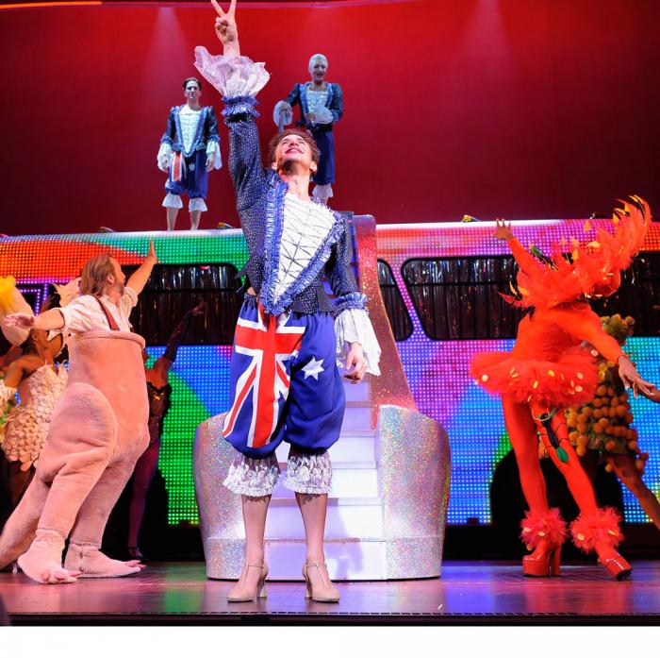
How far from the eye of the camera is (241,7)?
9.83 meters

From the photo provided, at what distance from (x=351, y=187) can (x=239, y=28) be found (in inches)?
89.9

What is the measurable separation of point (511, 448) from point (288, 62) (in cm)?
600

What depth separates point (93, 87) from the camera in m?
9.63

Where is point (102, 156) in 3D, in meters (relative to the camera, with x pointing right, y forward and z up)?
(-2.68, 9.55, 2.03)

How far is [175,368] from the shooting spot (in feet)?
19.2

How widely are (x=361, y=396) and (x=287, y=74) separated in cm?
611

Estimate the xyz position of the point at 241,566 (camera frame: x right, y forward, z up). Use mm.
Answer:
(-412, 3793, -1110)

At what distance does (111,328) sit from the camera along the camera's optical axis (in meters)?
4.11

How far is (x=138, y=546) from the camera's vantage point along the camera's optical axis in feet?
18.5

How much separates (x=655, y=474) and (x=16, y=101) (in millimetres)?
8024

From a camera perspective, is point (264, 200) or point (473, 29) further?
point (473, 29)

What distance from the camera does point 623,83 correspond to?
9312 millimetres

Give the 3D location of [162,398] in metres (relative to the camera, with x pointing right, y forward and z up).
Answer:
(-1.16, 5.62, -0.48)

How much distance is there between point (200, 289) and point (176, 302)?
0.65ft

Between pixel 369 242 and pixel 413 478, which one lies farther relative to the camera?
pixel 369 242

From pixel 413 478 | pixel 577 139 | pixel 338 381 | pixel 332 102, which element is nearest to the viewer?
pixel 338 381

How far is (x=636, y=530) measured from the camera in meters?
5.55

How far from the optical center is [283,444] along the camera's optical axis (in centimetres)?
439

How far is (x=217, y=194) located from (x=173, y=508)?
4.87m

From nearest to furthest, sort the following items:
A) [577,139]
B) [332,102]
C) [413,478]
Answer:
[413,478], [332,102], [577,139]

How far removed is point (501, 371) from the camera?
4.16 meters

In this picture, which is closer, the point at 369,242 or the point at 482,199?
the point at 369,242
